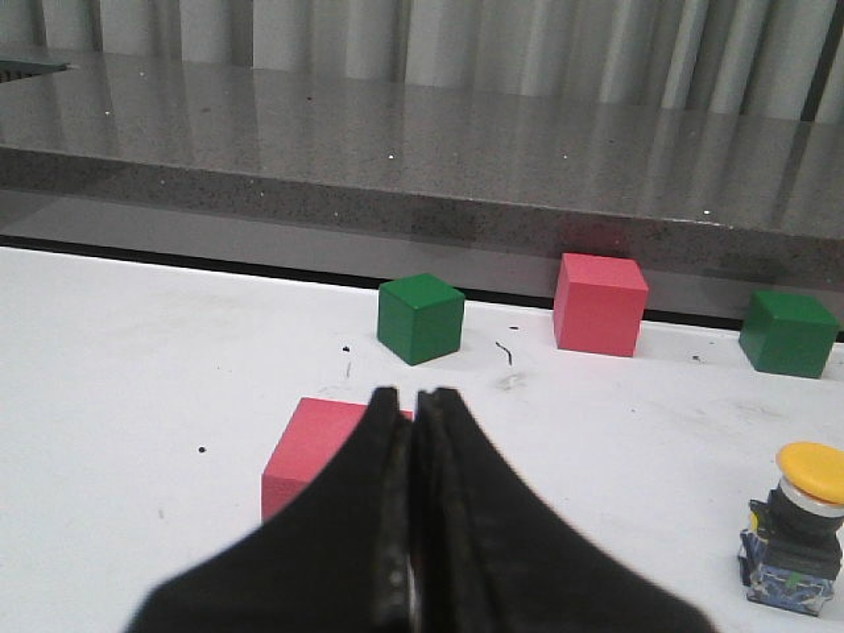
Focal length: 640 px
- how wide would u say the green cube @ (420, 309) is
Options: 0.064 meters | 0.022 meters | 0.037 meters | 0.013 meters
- 0.064 meters
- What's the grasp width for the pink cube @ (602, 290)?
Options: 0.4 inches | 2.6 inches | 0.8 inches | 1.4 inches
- 2.6 inches
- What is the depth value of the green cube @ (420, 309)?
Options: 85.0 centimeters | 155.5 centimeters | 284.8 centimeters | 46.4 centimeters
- 46.4 centimeters
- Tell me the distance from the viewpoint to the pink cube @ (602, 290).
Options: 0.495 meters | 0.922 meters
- 0.495 meters
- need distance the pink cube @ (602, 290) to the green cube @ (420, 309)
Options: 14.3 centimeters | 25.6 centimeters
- 14.3 centimeters
